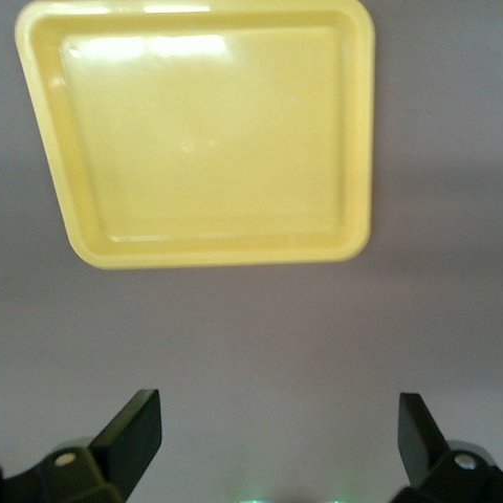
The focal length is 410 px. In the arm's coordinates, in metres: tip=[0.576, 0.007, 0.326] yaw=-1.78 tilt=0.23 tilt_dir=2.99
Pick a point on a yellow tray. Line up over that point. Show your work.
Yellow tray: at (204, 126)
Where the gripper would land: (294, 209)
Offset right in the picture ≈ -0.093 m
Offset up in the picture ≈ 0.093 m
Picture right, in the arm's axes = (cos(yaw), sin(yaw)) = (cos(-1.78), sin(-1.78)) = (-0.208, -0.978)
Picture up, in the arm's axes = (-sin(yaw), cos(yaw)) = (0.978, -0.208)
Move = offset right × picture right + offset up × picture up = -0.093 × (-0.208, -0.978) + 0.093 × (0.978, -0.208) = (0.110, 0.072) m
New position = tip + move = (0.576, 0.007) + (0.110, 0.072) = (0.686, 0.079) m
Distance to move = √(0.110² + 0.072²) = 0.131 m
Lined up already (within 0.02 m)? 0.131 ≥ 0.02, so no
